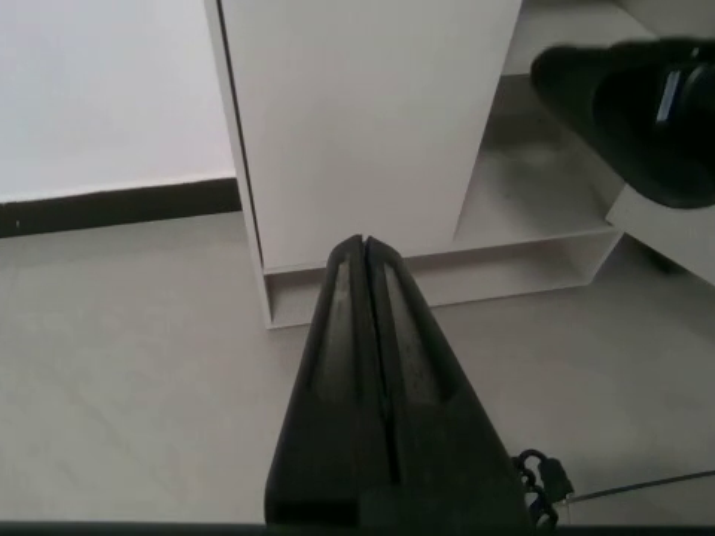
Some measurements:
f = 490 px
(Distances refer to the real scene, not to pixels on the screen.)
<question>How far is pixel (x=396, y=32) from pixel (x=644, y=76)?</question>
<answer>Around 18.6cm</answer>
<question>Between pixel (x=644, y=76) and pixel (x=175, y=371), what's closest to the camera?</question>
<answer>Pixel (x=644, y=76)</answer>
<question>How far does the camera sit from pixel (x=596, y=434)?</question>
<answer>Around 63.4cm</answer>
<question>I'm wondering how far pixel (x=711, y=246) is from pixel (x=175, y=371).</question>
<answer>Around 66.6cm</answer>
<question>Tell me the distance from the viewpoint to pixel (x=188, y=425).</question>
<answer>Around 60.2cm</answer>
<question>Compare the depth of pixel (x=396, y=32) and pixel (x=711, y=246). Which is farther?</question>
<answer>Pixel (x=711, y=246)</answer>
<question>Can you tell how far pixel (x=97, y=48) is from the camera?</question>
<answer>Around 58.4cm</answer>
